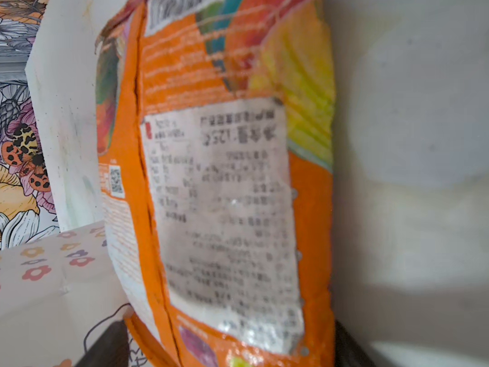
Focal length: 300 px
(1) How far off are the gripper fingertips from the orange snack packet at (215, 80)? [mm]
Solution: Around 72 millimeters
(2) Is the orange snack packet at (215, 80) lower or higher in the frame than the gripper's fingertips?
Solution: Higher
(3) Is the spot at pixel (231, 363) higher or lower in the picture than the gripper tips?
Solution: Lower
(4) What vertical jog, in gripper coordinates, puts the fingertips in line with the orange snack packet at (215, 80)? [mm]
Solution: Up: 71 millimeters
